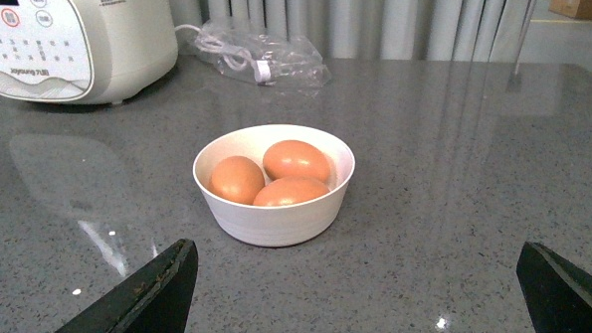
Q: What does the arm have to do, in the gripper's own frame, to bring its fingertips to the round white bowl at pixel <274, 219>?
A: 0.037 m left / 0.088 m down / 0.127 m forward.
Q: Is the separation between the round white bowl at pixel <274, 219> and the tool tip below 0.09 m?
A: Nope.
